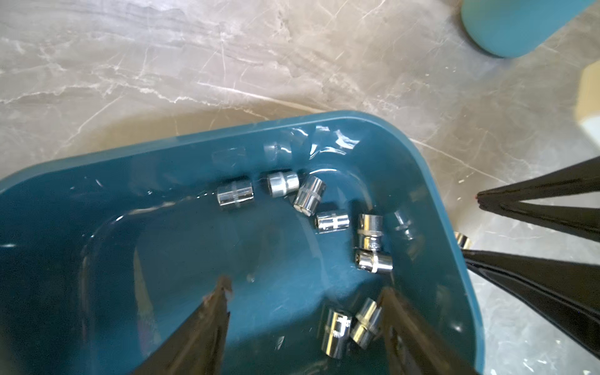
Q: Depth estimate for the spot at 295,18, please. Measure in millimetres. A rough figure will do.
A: 217 mm
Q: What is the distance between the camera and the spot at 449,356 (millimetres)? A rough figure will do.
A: 61 mm
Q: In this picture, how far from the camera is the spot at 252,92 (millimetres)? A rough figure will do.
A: 190 mm
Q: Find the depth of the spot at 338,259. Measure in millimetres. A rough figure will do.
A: 169 mm
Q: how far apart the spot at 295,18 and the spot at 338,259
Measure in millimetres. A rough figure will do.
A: 225 mm
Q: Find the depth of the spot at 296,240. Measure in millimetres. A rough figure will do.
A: 167 mm
